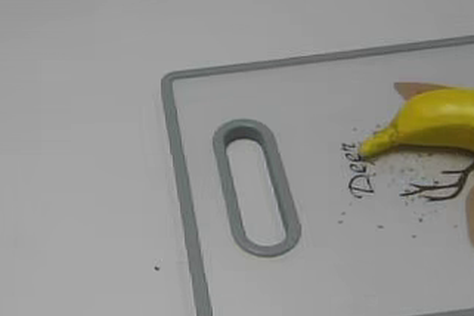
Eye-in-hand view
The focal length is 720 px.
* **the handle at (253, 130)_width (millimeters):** 39
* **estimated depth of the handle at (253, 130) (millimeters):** 469
